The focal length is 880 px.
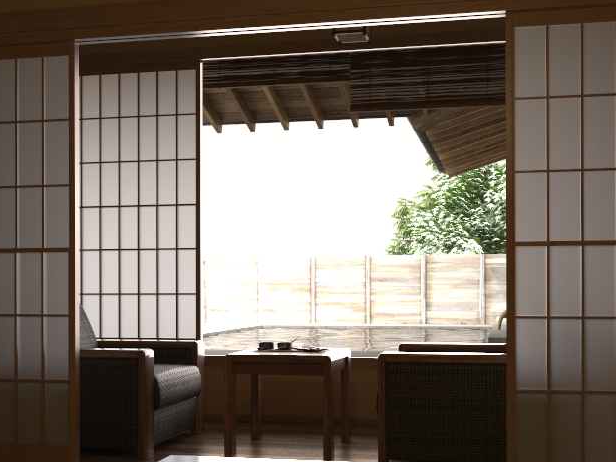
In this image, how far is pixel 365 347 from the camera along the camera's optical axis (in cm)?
721

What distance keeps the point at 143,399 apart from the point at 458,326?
686cm

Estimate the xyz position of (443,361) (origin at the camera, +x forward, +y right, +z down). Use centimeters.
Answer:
(391, 60, 58)

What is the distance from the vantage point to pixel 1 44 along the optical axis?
4106 millimetres

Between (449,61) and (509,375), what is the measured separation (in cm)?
247

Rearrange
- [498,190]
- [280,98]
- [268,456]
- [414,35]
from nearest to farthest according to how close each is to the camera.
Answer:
[268,456] < [414,35] < [280,98] < [498,190]

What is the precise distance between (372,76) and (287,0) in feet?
5.78

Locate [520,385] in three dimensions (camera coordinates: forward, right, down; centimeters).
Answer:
(613, 150, 109)

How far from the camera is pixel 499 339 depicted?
6.12m

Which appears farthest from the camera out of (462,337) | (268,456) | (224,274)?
(224,274)

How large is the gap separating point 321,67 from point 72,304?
2.38 metres

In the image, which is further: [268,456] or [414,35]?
[414,35]

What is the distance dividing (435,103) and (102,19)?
2.20 meters

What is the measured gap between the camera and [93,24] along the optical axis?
3.99 m

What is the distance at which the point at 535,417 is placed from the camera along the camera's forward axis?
609 centimetres

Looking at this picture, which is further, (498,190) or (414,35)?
(498,190)

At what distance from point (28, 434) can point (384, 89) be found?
150 inches

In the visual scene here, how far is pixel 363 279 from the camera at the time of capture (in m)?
11.5

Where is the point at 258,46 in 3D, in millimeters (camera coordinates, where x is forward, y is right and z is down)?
(5591, -306, -1143)

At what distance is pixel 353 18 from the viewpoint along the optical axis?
12.3ft

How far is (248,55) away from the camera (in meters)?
5.60

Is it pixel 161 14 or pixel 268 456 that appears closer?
pixel 161 14

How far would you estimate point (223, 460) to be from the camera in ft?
7.74
